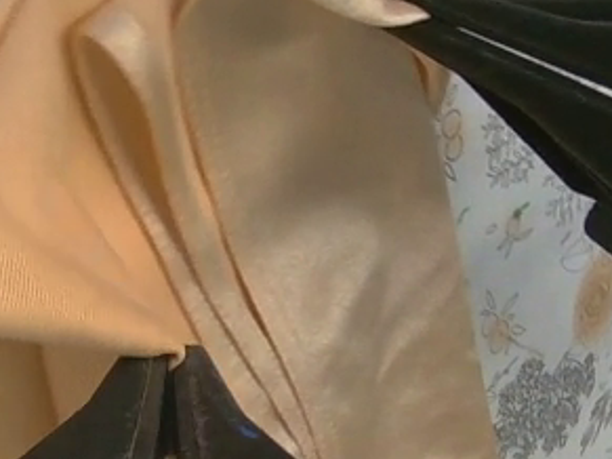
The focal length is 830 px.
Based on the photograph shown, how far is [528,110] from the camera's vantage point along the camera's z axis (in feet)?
0.580

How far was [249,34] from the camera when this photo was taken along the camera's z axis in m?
0.184

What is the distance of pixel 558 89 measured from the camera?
0.567 ft

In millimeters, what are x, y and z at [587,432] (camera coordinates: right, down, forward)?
(128, 94, 398)

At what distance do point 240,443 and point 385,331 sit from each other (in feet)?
0.515

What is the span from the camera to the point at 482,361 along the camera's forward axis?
0.313 meters

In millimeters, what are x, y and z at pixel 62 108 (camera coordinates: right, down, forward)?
(-46, -23, 151)

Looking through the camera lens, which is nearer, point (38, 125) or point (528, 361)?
point (38, 125)

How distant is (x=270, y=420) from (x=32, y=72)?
0.116m

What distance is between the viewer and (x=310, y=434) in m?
0.231

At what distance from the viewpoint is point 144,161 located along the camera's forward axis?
0.559ft

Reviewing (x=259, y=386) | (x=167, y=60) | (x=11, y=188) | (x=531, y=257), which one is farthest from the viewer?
(x=531, y=257)

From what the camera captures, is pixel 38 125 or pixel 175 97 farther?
pixel 175 97

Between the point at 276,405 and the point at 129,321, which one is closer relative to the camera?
the point at 129,321

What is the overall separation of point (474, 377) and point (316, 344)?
0.082 meters

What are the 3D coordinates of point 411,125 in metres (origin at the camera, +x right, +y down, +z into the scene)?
(0.027, -0.028, 0.231)

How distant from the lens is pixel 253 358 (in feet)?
0.682

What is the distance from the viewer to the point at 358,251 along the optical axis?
0.231 meters

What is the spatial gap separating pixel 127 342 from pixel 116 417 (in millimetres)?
39

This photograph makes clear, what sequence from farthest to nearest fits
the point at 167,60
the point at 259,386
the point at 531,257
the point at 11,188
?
the point at 531,257 → the point at 259,386 → the point at 167,60 → the point at 11,188

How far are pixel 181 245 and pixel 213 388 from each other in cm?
7.4

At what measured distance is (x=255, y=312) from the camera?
0.677 feet
